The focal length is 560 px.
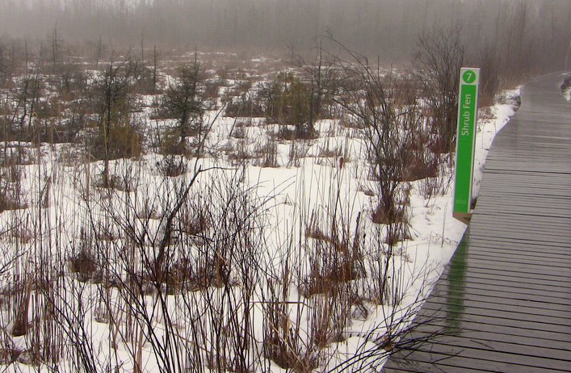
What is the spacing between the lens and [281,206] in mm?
5758

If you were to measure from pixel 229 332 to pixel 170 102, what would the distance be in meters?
6.39

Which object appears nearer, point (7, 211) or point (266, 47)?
point (7, 211)

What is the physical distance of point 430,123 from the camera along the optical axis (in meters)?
8.65

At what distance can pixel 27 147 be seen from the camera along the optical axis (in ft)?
26.1

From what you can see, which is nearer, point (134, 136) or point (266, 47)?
point (134, 136)

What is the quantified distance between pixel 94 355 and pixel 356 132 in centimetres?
779

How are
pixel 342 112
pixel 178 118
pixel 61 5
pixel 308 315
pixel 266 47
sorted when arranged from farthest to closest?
pixel 61 5 → pixel 266 47 → pixel 342 112 → pixel 178 118 → pixel 308 315

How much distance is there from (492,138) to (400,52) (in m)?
25.4

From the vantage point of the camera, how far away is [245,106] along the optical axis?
36.4 feet

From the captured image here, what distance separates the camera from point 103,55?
25.4 m

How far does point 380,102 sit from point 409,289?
1.75 metres

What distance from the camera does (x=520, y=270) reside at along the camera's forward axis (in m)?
3.32

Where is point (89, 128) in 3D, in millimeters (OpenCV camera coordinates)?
(-3093, -910, 8912)

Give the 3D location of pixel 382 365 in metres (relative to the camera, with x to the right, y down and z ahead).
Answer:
(0.42, 0.78, 2.45)

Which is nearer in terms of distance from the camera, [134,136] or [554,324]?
[554,324]

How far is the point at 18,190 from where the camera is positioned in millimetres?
3681

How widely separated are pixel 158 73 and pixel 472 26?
24808 millimetres

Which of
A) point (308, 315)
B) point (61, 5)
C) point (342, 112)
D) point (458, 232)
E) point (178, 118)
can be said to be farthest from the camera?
point (61, 5)

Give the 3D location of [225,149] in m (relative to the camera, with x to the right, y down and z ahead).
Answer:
(-0.86, -0.53, 8.09)

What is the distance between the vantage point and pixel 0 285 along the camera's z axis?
12.1 feet

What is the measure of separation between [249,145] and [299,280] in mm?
5878

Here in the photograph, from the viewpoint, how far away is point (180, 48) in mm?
31617
